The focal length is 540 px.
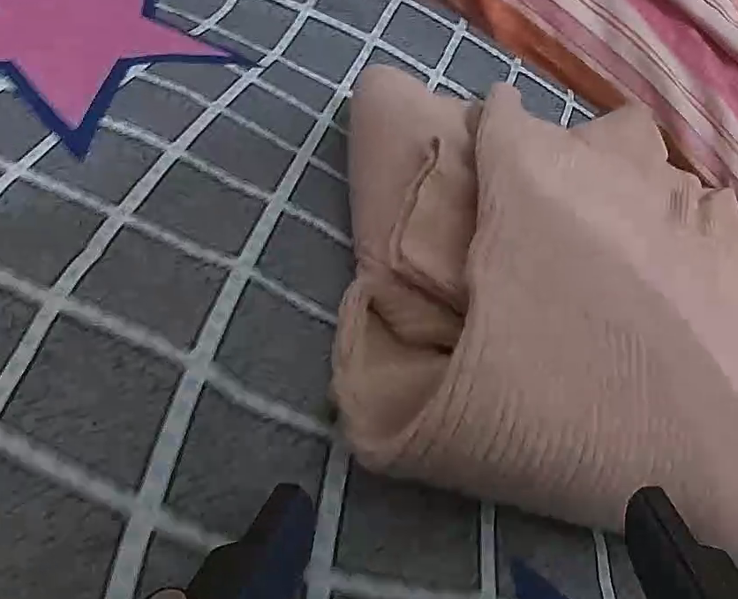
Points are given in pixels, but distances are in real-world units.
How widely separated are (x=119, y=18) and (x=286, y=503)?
24.5 cm

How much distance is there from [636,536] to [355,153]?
16.6 centimetres

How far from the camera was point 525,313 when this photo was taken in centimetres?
14.1

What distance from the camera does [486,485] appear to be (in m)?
0.12

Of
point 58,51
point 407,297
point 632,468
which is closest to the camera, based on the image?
point 632,468

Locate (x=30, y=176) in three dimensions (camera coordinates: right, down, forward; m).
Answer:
(-0.108, -0.040, 0.144)

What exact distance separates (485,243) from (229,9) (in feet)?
0.71

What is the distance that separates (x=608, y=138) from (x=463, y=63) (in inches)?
3.75

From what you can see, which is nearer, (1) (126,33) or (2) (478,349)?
(2) (478,349)

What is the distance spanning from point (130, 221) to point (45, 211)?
1.09 inches

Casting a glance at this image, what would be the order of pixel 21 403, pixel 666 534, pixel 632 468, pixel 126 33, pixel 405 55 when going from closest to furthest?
pixel 666 534 < pixel 21 403 < pixel 632 468 < pixel 126 33 < pixel 405 55

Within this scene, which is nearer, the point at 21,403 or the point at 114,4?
the point at 21,403

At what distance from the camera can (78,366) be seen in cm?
11.4

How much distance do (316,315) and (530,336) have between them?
0.06 metres

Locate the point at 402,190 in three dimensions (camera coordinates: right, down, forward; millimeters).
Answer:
(11, -37, 182)

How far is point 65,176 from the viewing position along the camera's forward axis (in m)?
0.15

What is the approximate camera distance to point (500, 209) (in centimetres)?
16.9

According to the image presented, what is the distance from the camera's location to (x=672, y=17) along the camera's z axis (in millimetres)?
290

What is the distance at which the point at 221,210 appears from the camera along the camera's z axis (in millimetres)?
171

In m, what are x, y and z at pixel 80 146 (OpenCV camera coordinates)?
(-0.100, -0.053, 0.162)

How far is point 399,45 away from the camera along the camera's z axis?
0.28 meters

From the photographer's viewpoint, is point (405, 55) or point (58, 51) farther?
point (405, 55)

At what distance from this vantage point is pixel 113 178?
15.9 centimetres
